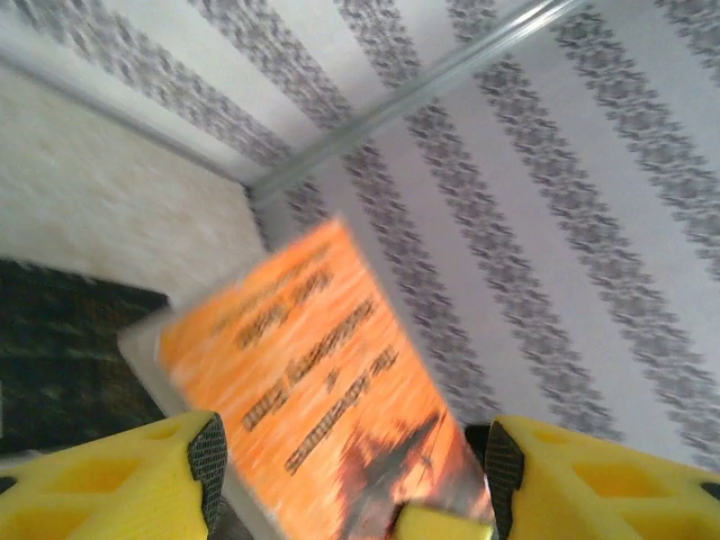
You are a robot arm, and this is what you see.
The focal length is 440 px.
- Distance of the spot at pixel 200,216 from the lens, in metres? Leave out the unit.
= 0.632
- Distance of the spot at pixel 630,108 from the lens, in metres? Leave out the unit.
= 0.649
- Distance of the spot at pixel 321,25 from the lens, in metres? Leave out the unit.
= 0.587
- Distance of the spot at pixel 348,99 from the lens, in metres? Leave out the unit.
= 0.747
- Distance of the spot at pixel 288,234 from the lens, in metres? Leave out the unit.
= 0.851
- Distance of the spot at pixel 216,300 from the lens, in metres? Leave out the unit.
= 0.153
